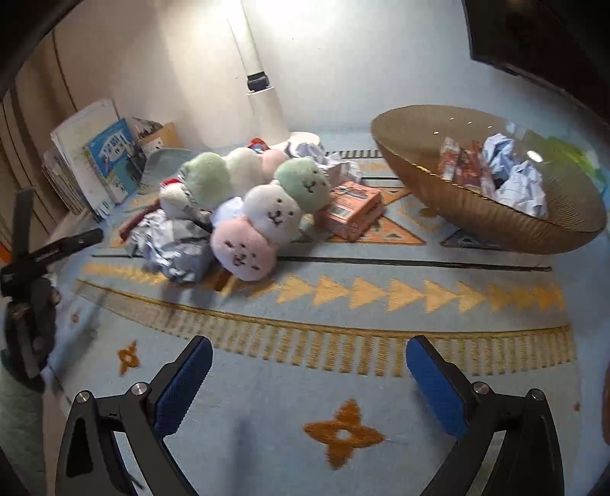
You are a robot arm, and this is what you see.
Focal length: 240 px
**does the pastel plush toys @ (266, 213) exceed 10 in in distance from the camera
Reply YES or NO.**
NO

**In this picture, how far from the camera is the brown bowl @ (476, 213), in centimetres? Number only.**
11.4

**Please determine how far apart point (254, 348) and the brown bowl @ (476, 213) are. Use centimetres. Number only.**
17.2

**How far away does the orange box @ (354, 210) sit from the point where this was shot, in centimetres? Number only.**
19.4

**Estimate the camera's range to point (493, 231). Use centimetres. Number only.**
11.7

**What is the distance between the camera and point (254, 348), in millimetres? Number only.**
155

